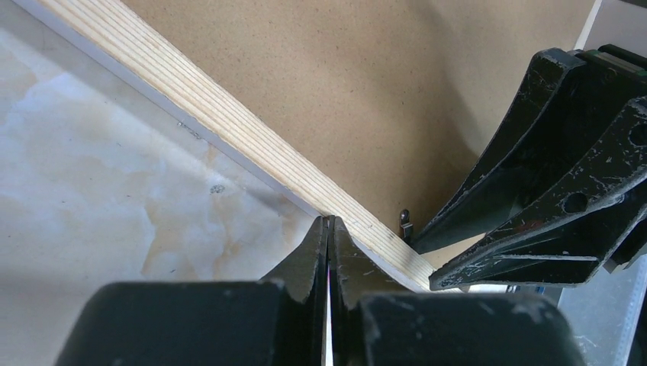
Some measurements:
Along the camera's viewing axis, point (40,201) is 0.105m out.
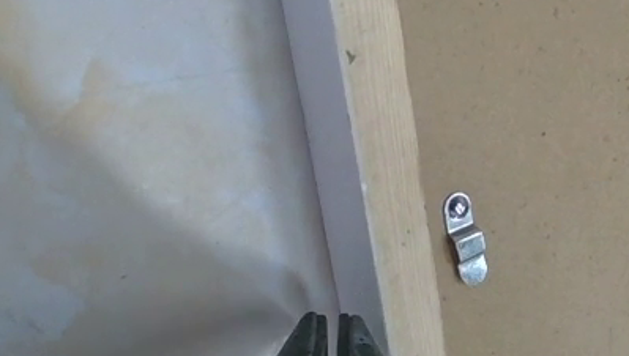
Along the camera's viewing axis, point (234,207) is 0.148m out.
